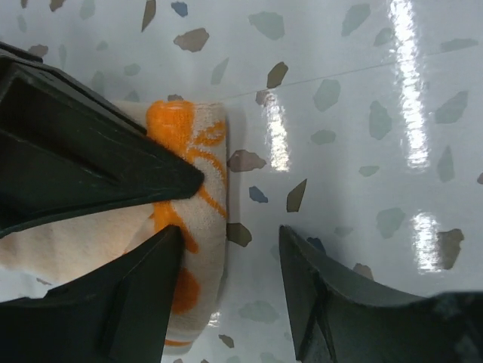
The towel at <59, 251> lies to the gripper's left.
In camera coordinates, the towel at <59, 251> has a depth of 19.4 centimetres.
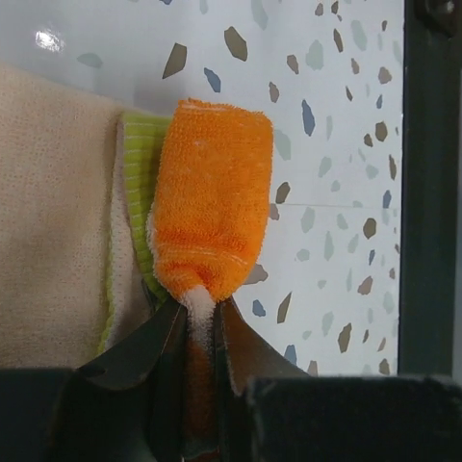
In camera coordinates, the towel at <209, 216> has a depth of 12.1 centimetres.
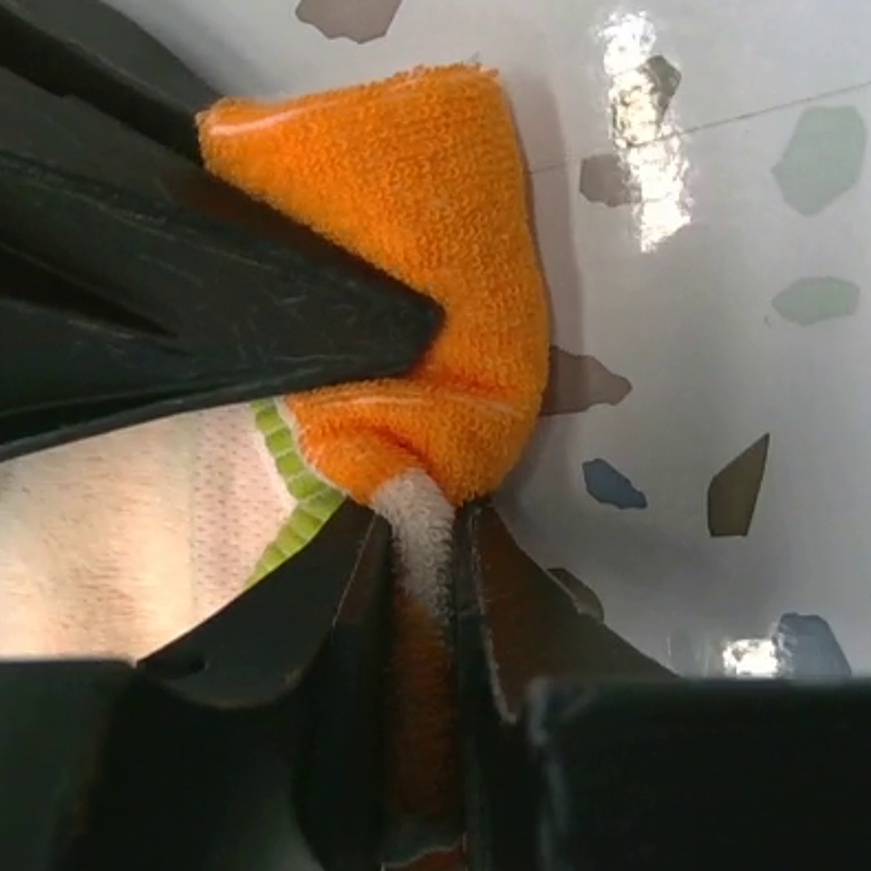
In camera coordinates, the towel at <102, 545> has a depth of 18.3 centimetres.
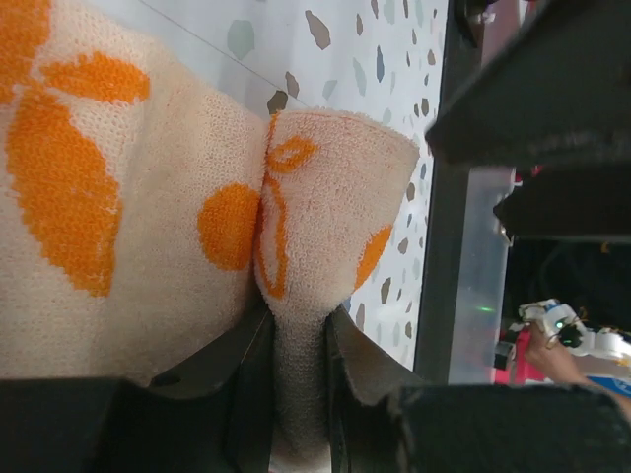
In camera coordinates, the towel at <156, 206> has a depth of 9.6 centimetres.
